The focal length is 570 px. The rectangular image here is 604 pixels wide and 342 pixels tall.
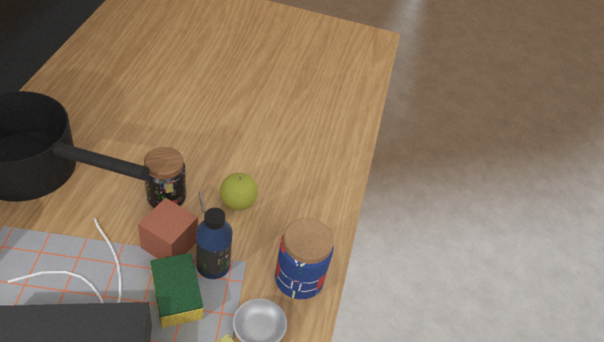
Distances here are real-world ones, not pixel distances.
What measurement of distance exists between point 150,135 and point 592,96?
206.8cm

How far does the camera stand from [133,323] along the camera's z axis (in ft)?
2.46

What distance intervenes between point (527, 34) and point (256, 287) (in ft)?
7.59

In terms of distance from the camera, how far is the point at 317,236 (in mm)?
827

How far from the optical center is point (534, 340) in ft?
5.27

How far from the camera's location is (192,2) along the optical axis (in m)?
1.40

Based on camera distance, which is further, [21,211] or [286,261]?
[21,211]

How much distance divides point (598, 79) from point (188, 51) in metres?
2.03

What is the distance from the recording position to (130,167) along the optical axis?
86.0cm

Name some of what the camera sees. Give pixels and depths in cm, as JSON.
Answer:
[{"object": "jar", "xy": [165, 176], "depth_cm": 89.7}, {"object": "sponge", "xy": [176, 290], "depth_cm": 82.1}, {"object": "bowl", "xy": [259, 322], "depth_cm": 84.2}, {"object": "block", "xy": [168, 230], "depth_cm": 85.8}]

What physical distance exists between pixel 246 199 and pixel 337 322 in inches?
29.31

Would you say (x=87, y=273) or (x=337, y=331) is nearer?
(x=87, y=273)

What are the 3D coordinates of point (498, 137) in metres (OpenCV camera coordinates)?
(0.753, -0.129, 2.180)

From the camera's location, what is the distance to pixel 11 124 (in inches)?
39.88

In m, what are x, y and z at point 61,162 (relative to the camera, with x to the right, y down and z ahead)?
(-0.398, -0.014, 0.940)

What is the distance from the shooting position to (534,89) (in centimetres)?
241.8

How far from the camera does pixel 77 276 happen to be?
0.85 m

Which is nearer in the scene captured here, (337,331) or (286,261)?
(286,261)
